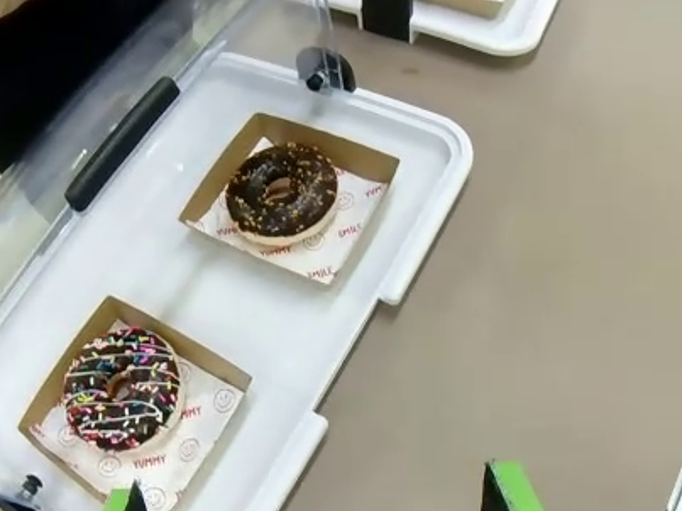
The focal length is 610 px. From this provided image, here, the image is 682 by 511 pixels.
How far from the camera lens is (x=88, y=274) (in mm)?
493

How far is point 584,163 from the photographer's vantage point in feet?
1.731

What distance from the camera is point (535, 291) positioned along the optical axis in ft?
1.542

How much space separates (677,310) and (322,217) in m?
0.303

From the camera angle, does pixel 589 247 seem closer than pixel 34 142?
No

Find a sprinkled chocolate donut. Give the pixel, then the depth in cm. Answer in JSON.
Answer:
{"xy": [121, 390], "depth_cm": 41.3}

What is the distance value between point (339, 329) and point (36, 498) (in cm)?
26.2

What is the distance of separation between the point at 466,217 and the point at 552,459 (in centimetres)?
20.9

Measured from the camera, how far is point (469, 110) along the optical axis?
56.4 centimetres

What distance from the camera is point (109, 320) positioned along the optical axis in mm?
454

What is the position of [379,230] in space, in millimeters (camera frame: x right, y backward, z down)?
(31, -490, -20)

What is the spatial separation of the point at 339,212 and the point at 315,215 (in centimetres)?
2.4

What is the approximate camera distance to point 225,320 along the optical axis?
18.32 inches

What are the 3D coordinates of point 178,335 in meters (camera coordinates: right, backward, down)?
(-0.120, -0.439, 0.059)

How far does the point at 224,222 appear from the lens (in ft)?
1.611

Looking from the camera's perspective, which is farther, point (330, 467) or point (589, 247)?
point (589, 247)

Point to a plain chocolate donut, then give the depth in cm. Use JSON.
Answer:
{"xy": [281, 190], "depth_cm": 49.8}

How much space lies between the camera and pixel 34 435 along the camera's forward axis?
1.373 ft

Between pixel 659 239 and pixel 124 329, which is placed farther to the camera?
pixel 659 239
